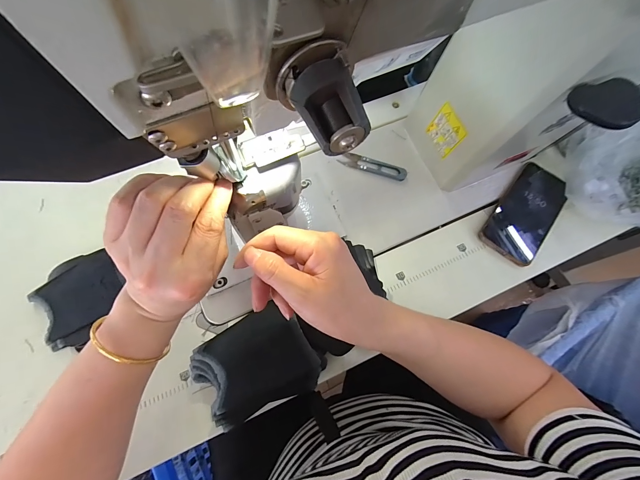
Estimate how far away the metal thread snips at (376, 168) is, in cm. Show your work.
Edges: (339, 157), (406, 176)
True span ≈ 10.5 cm
Apparent span = √((406 − 339)² + (176 − 157)²) = 70 px
Focal length ≈ 290 px
Depth = focal length × true span ÷ apparent span = 290 × 10.5 ÷ 70 = 43.5 cm
